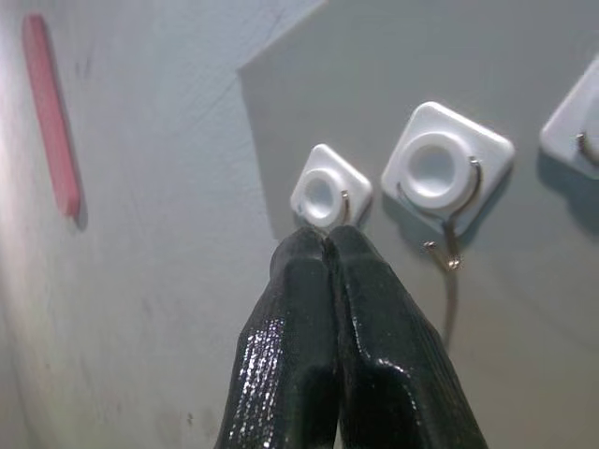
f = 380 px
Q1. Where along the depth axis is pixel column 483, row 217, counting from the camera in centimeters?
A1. 13.0

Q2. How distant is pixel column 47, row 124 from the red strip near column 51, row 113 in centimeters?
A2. 2.2

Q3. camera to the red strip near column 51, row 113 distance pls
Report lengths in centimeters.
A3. 51.6

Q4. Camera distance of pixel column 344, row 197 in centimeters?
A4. 17.4

